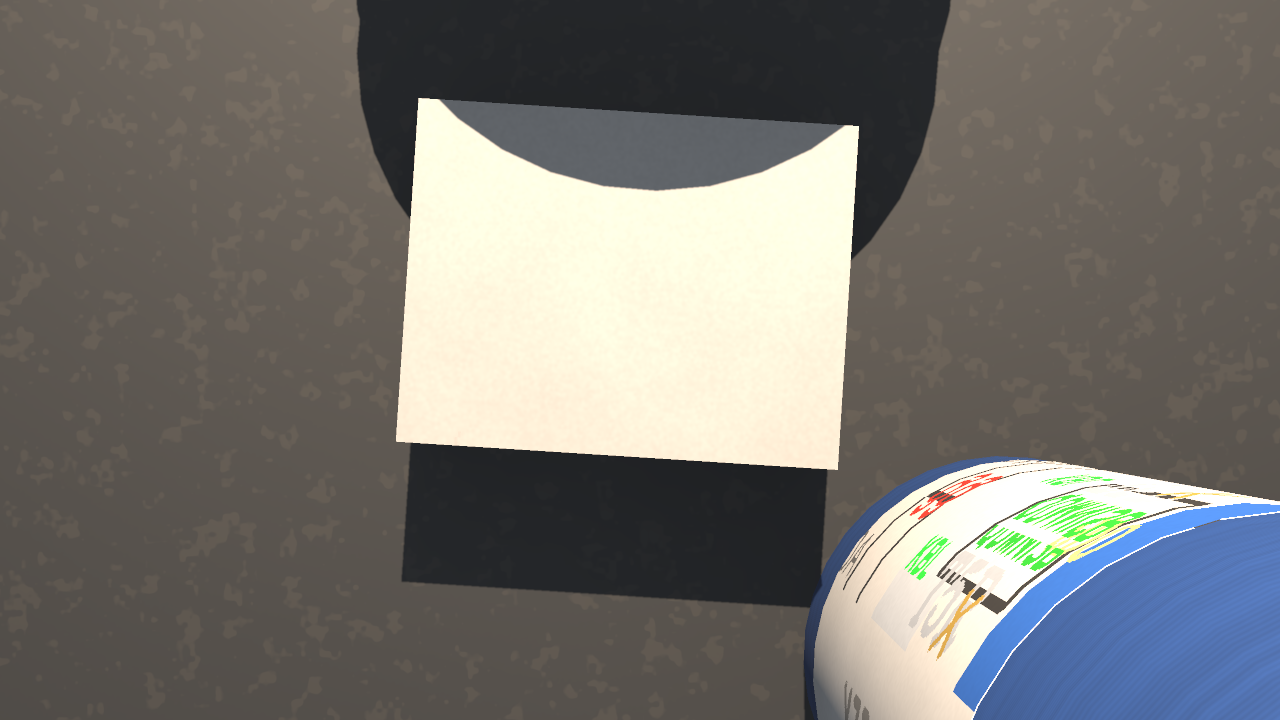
Quick one: the point at (641, 479) nearer the lens than the point at (902, 556)? (yes/no)
no
How far does the camera sit from the block at (627, 284)? Answer in a sentence.
That's 227 millimetres.
How far off is the point at (1019, 709) from whoever took this picture? Answer in a sentence.
It's 130 millimetres away.
What is the distance between the point at (641, 479) and the block at (627, 284), measured point to point? Answer in a sentence.
It comes to 40 millimetres.
What is the distance between the camera and the point at (500, 202)? Answer in a sentence.
It's roughly 228 millimetres from the lens.
Which lies at a shorter distance from the camera: the point at (1001, 552) or the point at (1006, 440)? Answer in a sentence.
The point at (1001, 552) is the nearer one.
